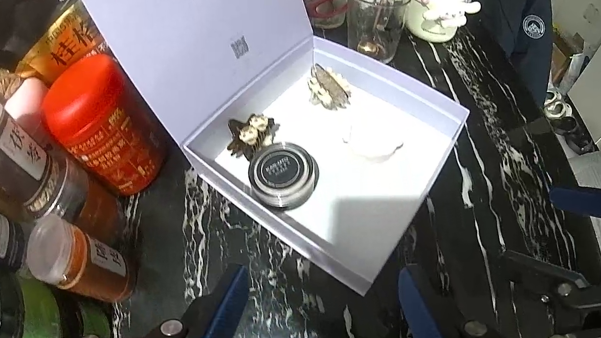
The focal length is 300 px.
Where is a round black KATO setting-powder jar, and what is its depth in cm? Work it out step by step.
Position in the image: (284, 173)
Opposite edges: (249, 176), (318, 176)
Span in pixels = 318 - 249 = 69 px
Real span ≈ 6.9 cm
Distance from the camera = focal length × real span / span in pixels = 300 × 6.9 / 69 = 30.0 cm
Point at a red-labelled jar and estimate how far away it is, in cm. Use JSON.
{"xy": [96, 116], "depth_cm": 21.2}
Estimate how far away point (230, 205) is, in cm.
31.7
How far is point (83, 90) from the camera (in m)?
0.20
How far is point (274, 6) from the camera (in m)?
0.30
